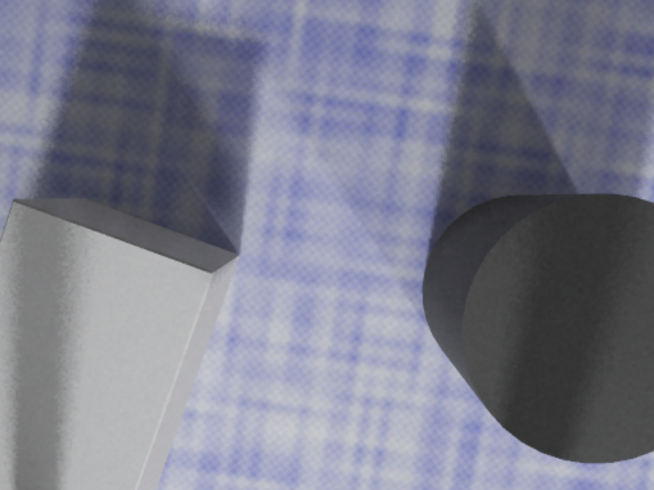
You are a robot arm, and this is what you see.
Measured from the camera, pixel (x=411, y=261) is 16 centimetres away.
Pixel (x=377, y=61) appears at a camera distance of 16 centimetres.
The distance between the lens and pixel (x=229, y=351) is 16 centimetres.
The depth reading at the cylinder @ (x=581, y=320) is 11 centimetres.
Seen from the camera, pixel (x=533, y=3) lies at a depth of 16 centimetres.
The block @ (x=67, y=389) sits 12 centimetres from the camera.
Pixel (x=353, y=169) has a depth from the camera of 16 centimetres.
